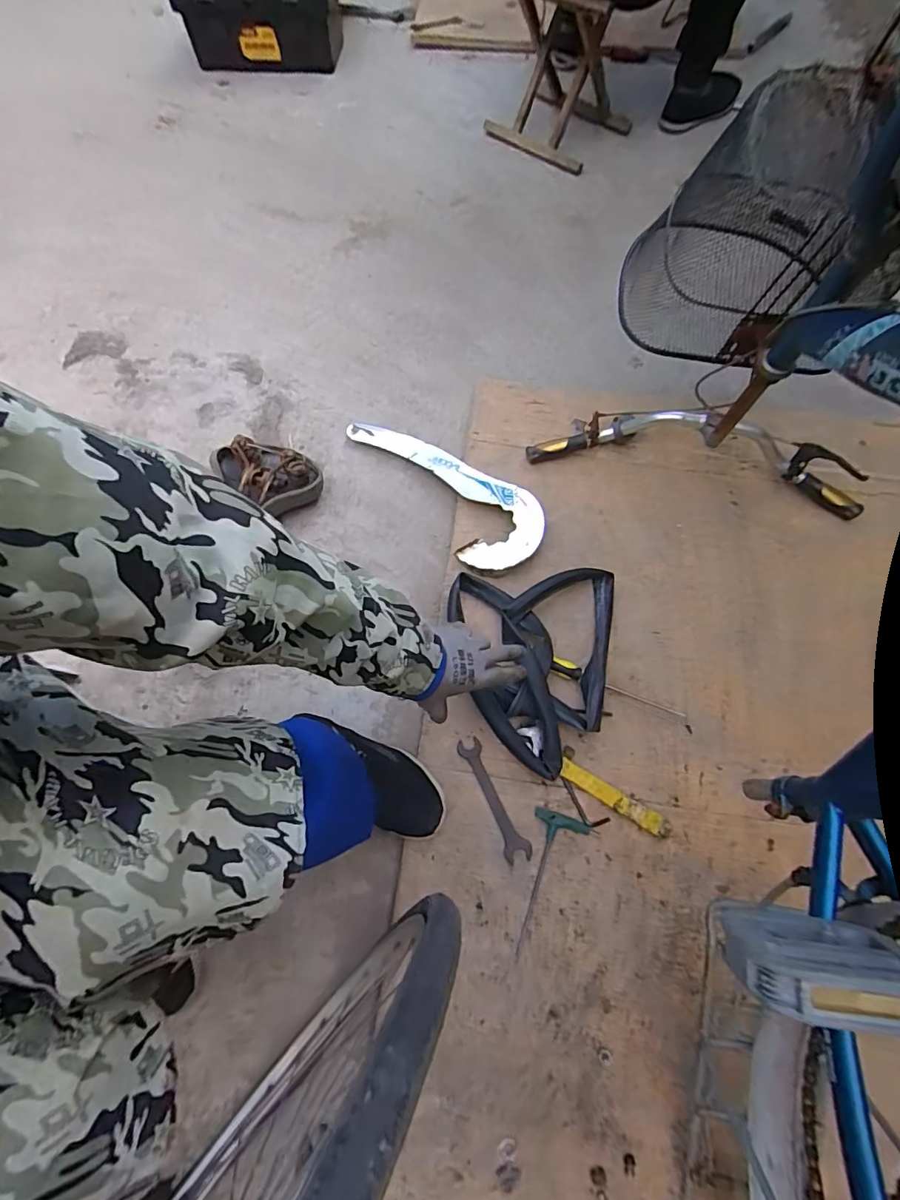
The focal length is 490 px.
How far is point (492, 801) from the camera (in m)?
0.706
